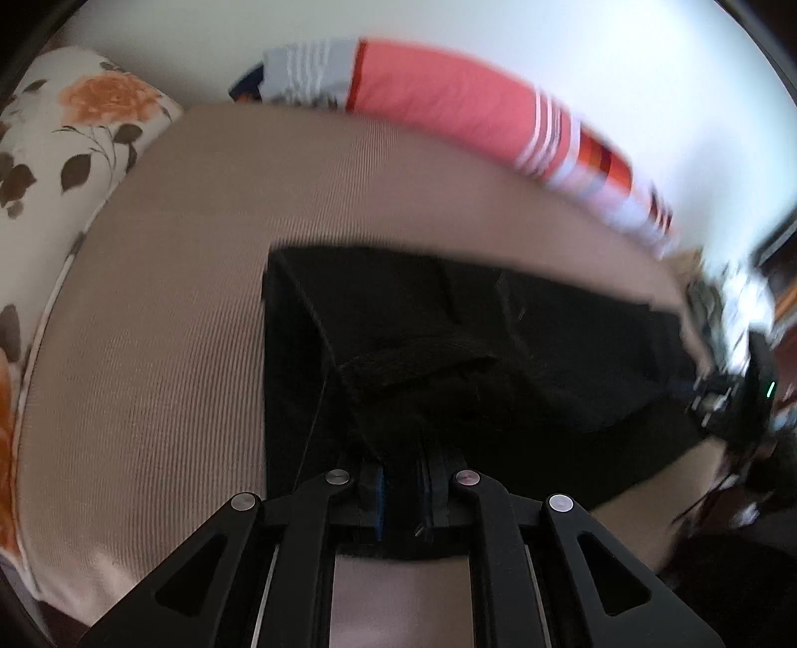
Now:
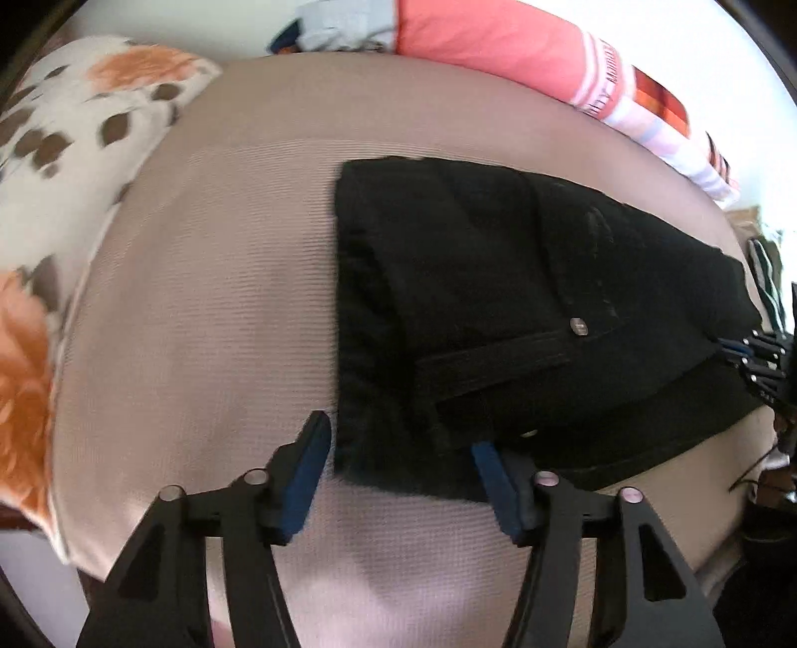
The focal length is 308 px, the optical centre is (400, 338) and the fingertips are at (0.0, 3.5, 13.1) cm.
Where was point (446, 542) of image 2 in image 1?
[373, 590]
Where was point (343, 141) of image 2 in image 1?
[282, 213]
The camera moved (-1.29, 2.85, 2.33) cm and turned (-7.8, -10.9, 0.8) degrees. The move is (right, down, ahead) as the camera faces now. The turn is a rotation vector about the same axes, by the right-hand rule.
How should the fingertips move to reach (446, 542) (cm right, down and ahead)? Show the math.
Match in image 1: (373, 590)
Lens distortion: too large to triangulate
Estimated depth ≈ 15.4 cm
Right of the camera ≈ 2.8 cm
Down from the camera ≈ 12.2 cm
From the fingertips = (right, down, depth) - fingertips = (2.8, 12.2, 15.4) - (0.0, 3.5, 13.1) = (2.8, 8.7, 2.3) cm
Between the fingers? no
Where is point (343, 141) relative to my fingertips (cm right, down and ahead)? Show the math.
Match in image 1: (282, 213)
Lens distortion: too large to triangulate
Estimated depth ≈ 23.6 cm
Right of the camera ≈ -5.2 cm
Down from the camera ≈ -17.9 cm
From the fingertips = (right, down, depth) - fingertips = (-5.2, -17.9, 23.6) - (0.0, 3.5, 13.1) = (-5.2, -21.4, 10.5) cm
Between the fingers? no
